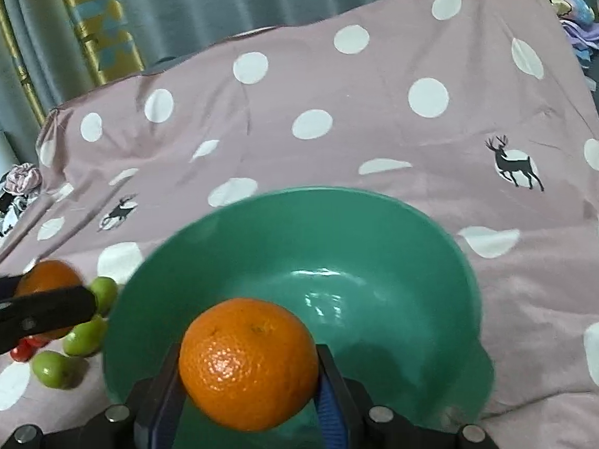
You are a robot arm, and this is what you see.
**When the brighter orange at <249, 358> is moved to the green bowl at <380, 285>, does it go right or left in the photo?**
right

**Is the brighter orange at <249, 358> narrow enough for a parallel gripper with a 94 mm stroke?**
Yes

**Using the brighter orange at <249, 358> as the anchor, say whether the cloth at <365, 100> is right or left of it in the image.**
right

**Is the brighter orange at <249, 358> a place that the cloth at <365, 100> reaches by moving closer to the camera or farther from the camera?**
closer

**Quick one: in the image, is the cloth at <365, 100> down or up from the green bowl at <380, 285>?**
up

